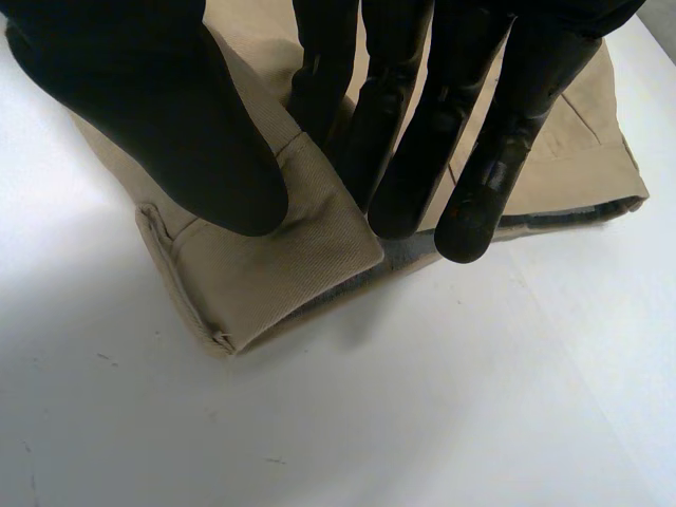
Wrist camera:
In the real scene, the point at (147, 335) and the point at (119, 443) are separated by 3.8 cm, point to point.
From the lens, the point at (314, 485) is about 16.3 cm away.
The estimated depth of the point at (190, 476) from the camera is 14.9 cm.
